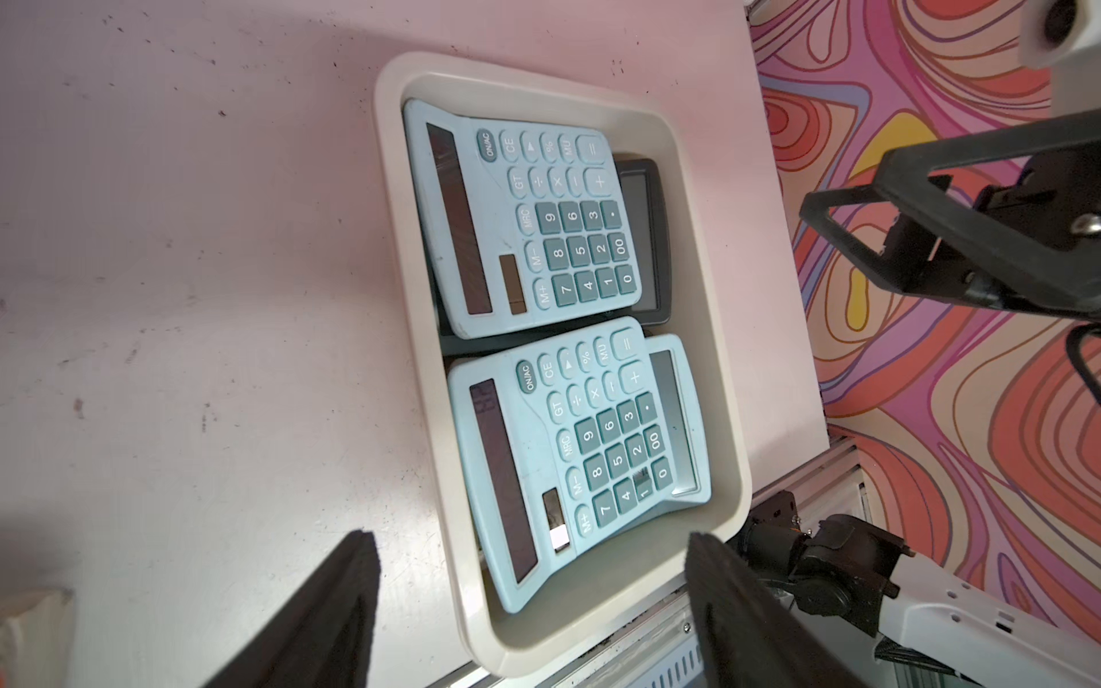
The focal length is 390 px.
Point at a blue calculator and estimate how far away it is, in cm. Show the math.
Pixel: (525, 227)
Edges: (503, 120), (546, 324)
Size in the image = √((546 - 503)² + (324 - 120)²) = 208 px
Real size ≈ 11.7 cm
Distance = focal length · real size / size in the image = 390 · 11.7 / 208 = 21.9 cm
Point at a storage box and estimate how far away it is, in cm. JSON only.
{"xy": [605, 586], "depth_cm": 21.9}
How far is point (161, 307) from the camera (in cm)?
24.0
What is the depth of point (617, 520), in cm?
23.8
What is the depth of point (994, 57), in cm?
45.8
